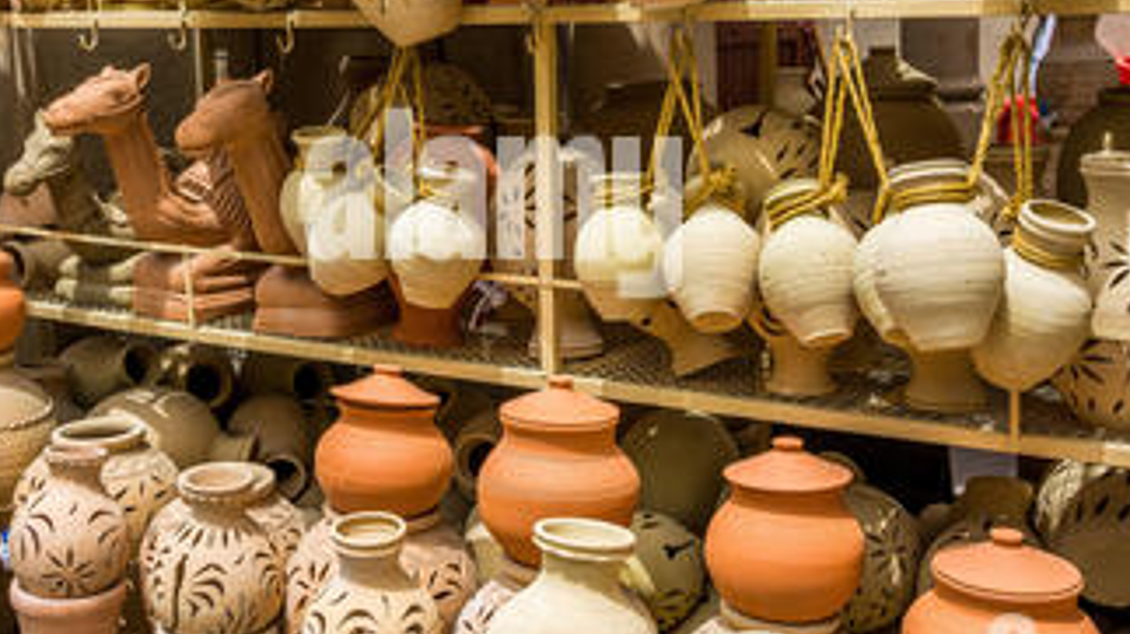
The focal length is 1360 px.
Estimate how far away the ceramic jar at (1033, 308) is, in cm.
212.9
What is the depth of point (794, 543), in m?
2.25
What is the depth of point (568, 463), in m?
2.38
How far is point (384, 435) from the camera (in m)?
2.63
